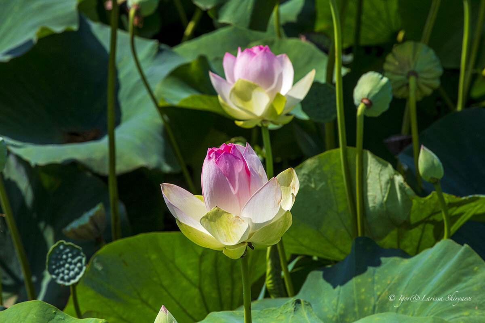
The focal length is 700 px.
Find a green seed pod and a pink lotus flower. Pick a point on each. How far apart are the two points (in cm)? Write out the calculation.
Green seed pod: pixel (414, 66), depth ≈ 130.4 cm
Pink lotus flower: pixel (234, 202), depth ≈ 78.9 cm
Offset in the image plane ≈ 40.1 cm
Depth offset = 130.4 - 78.9 = 51.5 cm
Distance = sqrt(offset in the image plane^2 + depth offset^2) = sqrt(40.1^2 + 51.5^2) = 65.3 cm
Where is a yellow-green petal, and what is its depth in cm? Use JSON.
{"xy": [225, 226], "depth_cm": 77.1}
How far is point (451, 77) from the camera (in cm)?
182.0
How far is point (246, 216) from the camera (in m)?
0.779
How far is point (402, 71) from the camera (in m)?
1.312
